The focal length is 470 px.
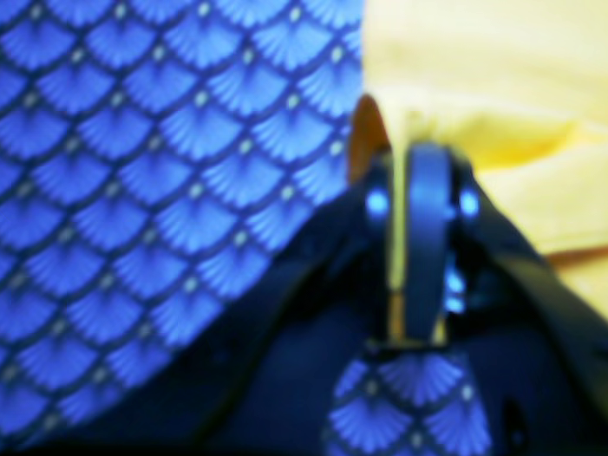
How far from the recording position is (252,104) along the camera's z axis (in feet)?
0.692

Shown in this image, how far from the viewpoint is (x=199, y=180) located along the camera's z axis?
0.216 meters

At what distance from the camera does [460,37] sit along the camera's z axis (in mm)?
187

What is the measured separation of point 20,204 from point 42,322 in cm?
5.3

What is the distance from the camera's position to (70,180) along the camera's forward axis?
9.11 inches

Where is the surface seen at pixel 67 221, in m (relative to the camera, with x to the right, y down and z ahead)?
(-0.100, -0.003, 0.232)

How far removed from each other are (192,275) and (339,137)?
0.281ft

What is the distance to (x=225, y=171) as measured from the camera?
213 mm

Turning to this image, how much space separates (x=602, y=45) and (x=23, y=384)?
286mm

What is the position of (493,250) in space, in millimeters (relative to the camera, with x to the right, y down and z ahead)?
(34, 4, 80)

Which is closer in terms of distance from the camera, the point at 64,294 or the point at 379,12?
the point at 379,12

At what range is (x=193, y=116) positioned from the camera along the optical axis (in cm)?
21.6

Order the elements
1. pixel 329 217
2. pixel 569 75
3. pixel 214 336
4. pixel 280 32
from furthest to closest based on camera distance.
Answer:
pixel 280 32 → pixel 569 75 → pixel 329 217 → pixel 214 336

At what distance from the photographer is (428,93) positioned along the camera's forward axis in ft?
0.613

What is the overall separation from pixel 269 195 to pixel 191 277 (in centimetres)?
4.8

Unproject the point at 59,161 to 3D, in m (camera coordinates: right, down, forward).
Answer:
(-0.104, -0.030, 0.233)

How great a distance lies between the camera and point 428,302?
3.79 inches

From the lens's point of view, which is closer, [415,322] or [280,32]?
[415,322]

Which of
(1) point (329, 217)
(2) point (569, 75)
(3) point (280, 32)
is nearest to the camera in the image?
(1) point (329, 217)

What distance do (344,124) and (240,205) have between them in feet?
0.185

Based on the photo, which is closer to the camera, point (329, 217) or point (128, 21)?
point (329, 217)

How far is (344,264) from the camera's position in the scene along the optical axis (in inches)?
3.29
